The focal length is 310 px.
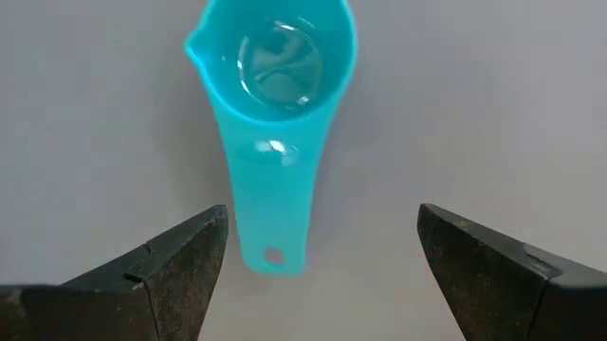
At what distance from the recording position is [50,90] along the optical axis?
175mm

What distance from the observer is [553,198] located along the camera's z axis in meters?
0.155

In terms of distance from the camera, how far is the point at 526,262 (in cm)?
6.6

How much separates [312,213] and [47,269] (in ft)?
0.525

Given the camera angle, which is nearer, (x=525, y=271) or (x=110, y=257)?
(x=525, y=271)

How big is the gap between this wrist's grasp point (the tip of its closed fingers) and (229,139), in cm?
5.5

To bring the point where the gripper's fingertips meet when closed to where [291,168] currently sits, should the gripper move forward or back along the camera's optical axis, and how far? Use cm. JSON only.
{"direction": "forward", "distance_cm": 2.4}

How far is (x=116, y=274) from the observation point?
0.060m

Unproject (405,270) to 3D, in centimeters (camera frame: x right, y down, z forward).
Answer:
(5.5, 5.2, 16.3)

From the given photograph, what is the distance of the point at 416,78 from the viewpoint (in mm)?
157

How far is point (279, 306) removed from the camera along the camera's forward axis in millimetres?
170

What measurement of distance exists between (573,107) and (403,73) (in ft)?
0.278

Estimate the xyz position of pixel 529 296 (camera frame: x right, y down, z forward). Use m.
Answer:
(0.047, 0.026, 0.063)

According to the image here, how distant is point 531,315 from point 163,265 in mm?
77

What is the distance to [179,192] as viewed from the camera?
6.74 inches

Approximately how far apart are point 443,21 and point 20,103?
9.36 inches

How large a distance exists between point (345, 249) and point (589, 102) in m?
0.141

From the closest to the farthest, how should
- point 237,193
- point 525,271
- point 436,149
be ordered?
point 525,271 → point 237,193 → point 436,149

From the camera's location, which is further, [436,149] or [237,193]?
[436,149]

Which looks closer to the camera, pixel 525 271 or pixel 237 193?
pixel 525 271

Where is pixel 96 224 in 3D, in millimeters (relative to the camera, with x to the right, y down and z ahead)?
(-118, 30, 176)

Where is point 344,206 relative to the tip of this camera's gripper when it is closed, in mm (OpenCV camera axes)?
(12, 0, 55)

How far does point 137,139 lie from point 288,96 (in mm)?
90

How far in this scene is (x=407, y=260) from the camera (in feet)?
0.533

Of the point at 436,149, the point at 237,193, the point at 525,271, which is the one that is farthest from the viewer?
the point at 436,149

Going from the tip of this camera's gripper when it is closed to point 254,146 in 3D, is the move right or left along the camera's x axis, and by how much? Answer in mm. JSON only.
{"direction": "left", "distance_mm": 30}

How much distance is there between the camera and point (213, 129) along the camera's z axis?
0.167m
